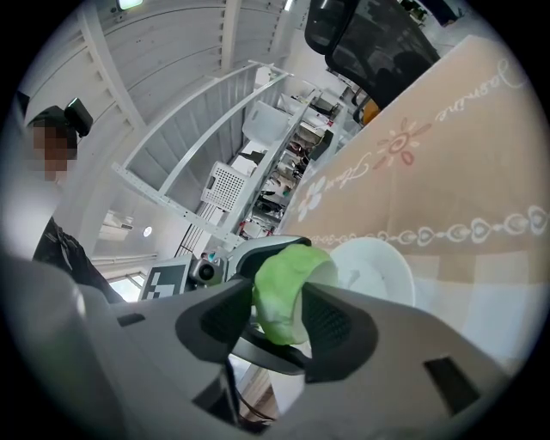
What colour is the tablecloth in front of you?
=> The tablecloth is mostly tan.
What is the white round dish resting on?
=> The patterned tablecloth.
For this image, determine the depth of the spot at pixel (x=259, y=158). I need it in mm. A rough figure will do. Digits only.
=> 808
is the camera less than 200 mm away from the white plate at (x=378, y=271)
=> Yes
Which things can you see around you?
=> I can see a green leafy item in my gripper, a white round dish, a patterned tablecloth, a black chair, metal shelving, a white basket and a person.
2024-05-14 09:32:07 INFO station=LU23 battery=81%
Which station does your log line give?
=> The log line gives the station as LU23.
